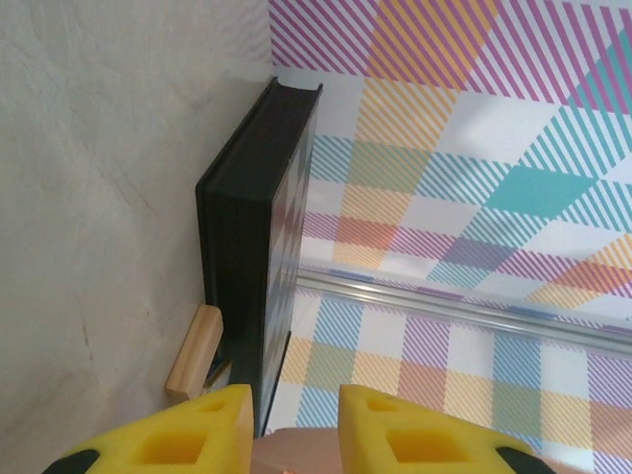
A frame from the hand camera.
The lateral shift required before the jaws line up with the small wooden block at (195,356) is 0.059 m to the left.
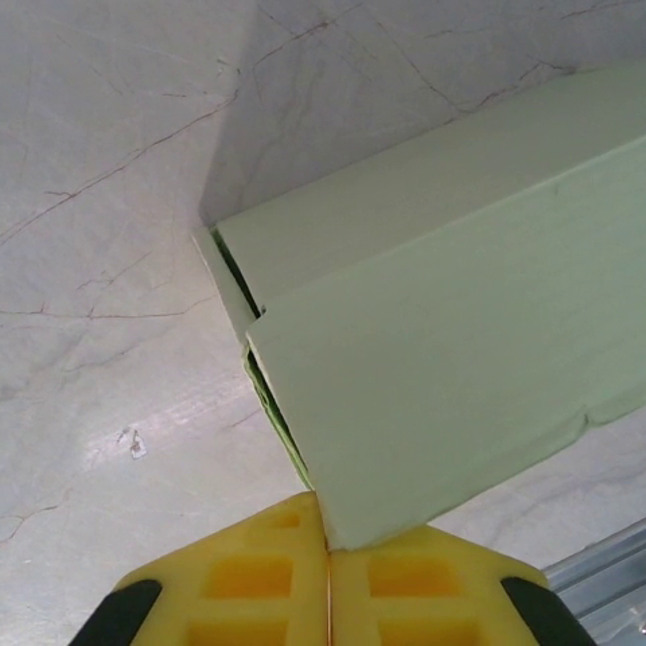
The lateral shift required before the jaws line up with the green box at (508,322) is 0.030 m to the right.
